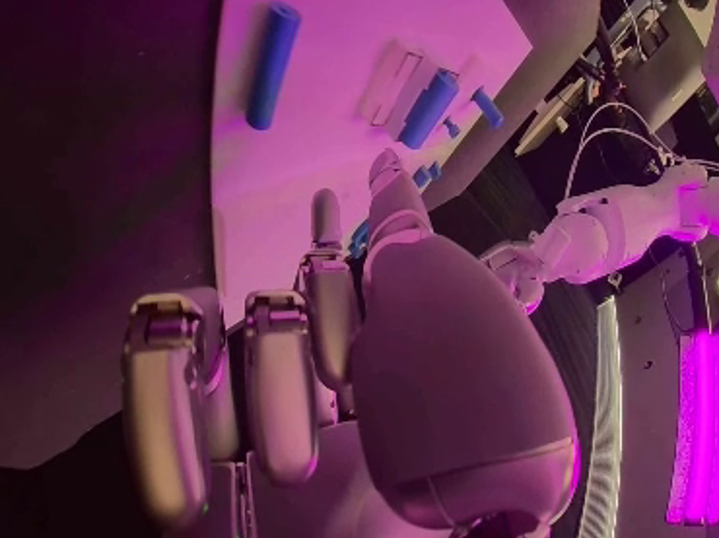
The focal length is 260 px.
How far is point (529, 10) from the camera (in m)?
0.213
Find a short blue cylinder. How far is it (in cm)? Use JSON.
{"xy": [280, 32], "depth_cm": 8.6}
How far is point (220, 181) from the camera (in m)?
0.144
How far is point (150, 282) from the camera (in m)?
0.151
